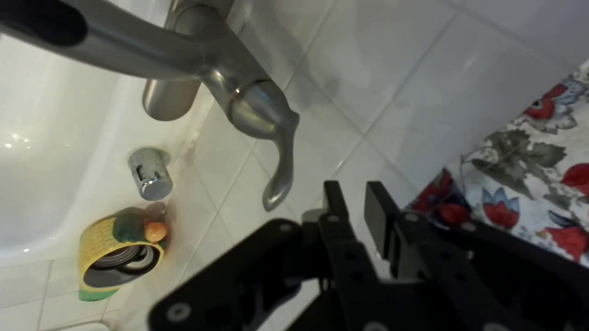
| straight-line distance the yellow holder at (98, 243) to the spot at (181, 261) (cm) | 11.8 |
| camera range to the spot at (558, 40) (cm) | 19.0 |
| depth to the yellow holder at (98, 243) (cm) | 48.4 |
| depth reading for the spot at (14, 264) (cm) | 48.6 |
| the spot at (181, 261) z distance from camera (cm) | 52.7 |
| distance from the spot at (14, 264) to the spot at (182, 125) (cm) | 31.6 |
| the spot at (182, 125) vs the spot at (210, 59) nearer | spot at (210, 59) |
